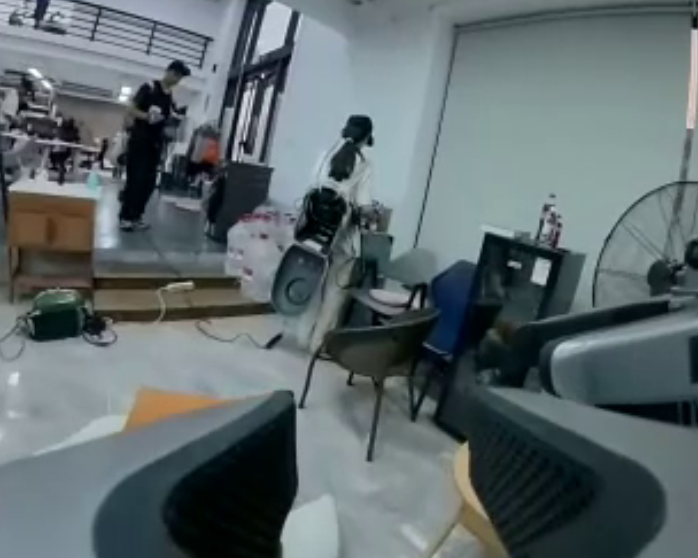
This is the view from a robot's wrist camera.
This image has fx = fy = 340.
closer to viewer the spot at x=370, y=274 vs the spot at x=324, y=83 = spot at x=370, y=274
est. distance the spot at x=370, y=274 to the spot at x=657, y=106 (m) = 2.02
closest between the spot at x=409, y=540 and the spot at x=471, y=8 = spot at x=409, y=540
range delta the spot at x=552, y=177 minus the spot at x=657, y=106 (m) = 0.52
distance from the spot at x=409, y=540 to the spot at x=676, y=56 (m) = 2.52
straight-line distance the spot at x=471, y=8 to the spot at x=552, y=177 (m) = 1.32
the spot at x=676, y=56 range from camera (m) = 1.13
